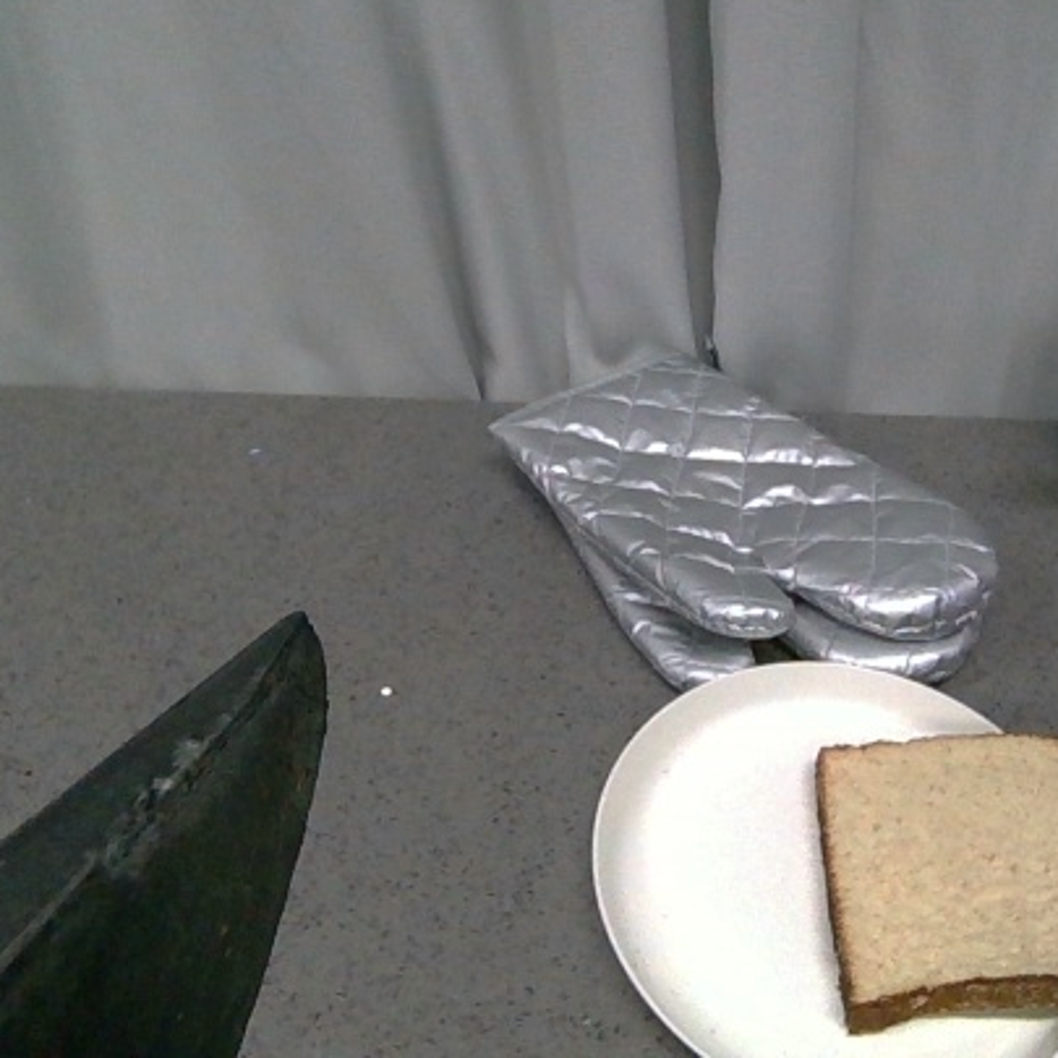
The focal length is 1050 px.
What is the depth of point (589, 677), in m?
0.481
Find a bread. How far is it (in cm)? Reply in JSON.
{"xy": [1017, 871], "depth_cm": 37.0}
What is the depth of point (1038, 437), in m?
0.664
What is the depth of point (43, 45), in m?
0.569
